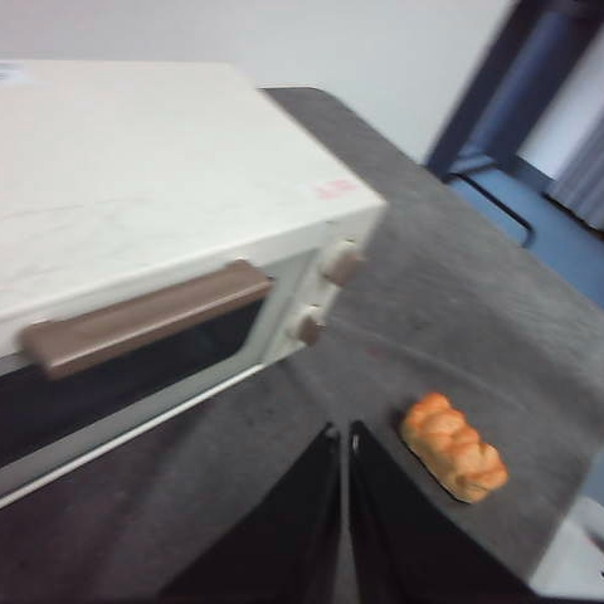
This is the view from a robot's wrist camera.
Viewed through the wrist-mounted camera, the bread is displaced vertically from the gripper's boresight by 24 centimeters down.
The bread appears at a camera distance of 51 centimeters.
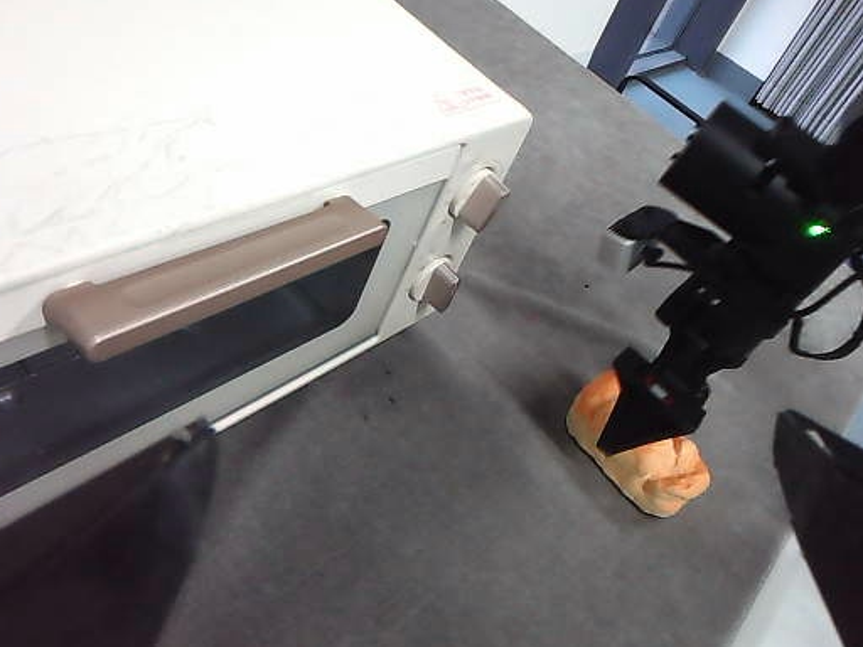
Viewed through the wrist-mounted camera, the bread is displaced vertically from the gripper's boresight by 25 centimeters down.
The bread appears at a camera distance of 51 centimeters.
